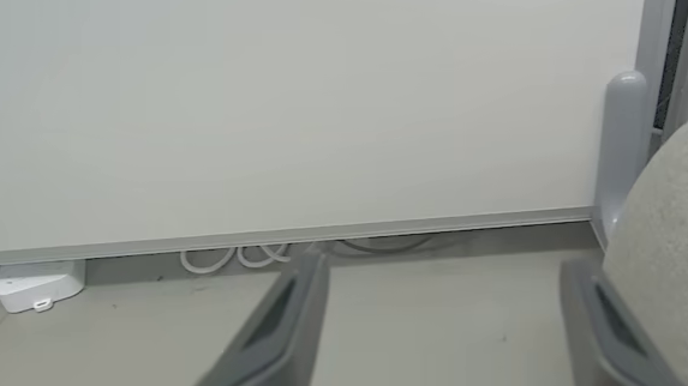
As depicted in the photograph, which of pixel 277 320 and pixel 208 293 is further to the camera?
pixel 208 293

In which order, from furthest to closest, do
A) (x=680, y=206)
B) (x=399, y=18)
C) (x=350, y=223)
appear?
(x=350, y=223), (x=399, y=18), (x=680, y=206)

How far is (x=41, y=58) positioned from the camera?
602mm

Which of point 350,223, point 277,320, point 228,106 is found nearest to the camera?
point 277,320

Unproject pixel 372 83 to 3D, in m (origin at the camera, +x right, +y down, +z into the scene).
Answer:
(0.028, -0.106, 0.582)

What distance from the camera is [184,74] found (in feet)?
1.959

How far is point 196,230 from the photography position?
2.325 ft

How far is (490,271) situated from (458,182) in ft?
0.441

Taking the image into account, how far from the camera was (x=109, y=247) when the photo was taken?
73.4 cm

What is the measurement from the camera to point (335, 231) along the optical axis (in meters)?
0.692

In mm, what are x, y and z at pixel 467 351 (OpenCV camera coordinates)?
(129, 169, 603)

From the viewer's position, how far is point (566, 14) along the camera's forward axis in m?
0.522

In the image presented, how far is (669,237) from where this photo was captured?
0.879 ft

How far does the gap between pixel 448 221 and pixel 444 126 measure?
123 millimetres

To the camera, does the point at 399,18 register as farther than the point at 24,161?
No

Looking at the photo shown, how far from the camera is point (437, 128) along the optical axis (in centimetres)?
60.3

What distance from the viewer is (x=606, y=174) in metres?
0.609

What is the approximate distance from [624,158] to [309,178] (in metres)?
0.341

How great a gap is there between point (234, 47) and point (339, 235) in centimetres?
23.8

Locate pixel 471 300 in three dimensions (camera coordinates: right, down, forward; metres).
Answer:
(0.146, 0.124, 0.663)

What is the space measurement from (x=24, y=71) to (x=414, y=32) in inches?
14.46

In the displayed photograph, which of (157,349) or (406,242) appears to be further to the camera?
(406,242)

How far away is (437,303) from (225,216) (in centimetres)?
26.0
